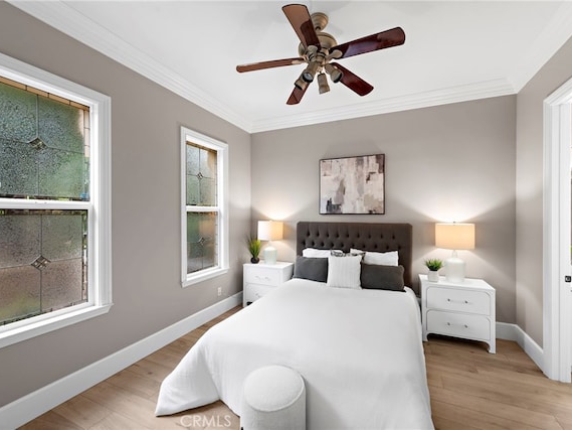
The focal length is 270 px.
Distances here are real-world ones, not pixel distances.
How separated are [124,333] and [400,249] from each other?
2.99m

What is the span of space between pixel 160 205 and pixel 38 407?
5.55 feet

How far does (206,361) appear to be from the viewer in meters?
1.82

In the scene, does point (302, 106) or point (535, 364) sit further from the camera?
point (302, 106)

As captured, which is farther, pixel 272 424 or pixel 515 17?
pixel 515 17

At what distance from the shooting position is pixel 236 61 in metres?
2.51

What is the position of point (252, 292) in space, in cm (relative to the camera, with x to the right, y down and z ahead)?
(-45, 108, 370)

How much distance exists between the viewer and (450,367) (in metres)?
2.33

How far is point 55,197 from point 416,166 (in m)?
3.56

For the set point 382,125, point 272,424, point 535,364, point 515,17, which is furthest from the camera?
point 382,125

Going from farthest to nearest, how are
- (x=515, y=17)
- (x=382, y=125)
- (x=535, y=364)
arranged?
(x=382, y=125)
(x=535, y=364)
(x=515, y=17)

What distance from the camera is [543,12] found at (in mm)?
1850

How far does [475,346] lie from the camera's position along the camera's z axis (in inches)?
105

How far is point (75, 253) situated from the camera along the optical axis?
7.01 ft

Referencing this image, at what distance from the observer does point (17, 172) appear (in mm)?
1809

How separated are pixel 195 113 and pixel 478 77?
123 inches

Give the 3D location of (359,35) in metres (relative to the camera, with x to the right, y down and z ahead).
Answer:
(0.59, -1.44, 2.12)

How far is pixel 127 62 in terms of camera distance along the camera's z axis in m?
2.37

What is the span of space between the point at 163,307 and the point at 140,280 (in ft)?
1.39

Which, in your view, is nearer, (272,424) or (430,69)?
(272,424)

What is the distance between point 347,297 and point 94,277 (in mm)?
2160

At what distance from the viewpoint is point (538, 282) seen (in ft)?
7.67

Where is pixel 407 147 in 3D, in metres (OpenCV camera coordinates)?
(1.52, -0.84, 3.27)
